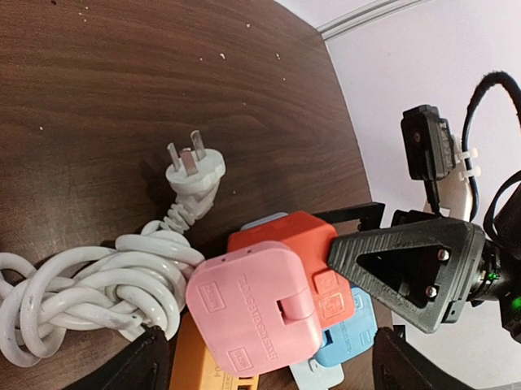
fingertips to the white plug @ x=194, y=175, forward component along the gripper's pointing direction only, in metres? 0.076 m
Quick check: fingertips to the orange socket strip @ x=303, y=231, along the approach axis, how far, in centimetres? 5.3 cm
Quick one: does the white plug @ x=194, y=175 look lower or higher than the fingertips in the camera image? higher
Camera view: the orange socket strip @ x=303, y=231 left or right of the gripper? right
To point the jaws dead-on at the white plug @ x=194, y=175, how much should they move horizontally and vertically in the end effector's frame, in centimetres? 4.2 cm left, 4.0 cm up
